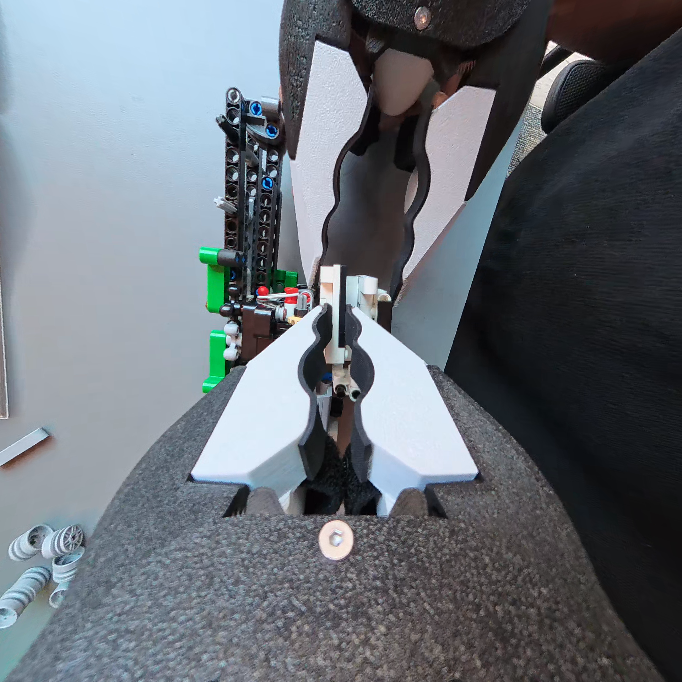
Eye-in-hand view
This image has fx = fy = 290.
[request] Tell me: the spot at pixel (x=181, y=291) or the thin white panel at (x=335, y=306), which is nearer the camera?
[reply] the thin white panel at (x=335, y=306)
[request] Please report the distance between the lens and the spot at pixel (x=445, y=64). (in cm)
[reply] 11.0 centimeters
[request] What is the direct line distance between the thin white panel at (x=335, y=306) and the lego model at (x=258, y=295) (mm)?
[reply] 44 millimeters
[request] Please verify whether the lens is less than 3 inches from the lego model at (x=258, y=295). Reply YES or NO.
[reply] NO
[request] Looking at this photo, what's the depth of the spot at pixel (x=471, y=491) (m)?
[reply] 0.061 meters
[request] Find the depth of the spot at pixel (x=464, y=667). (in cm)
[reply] 3.8 centimeters
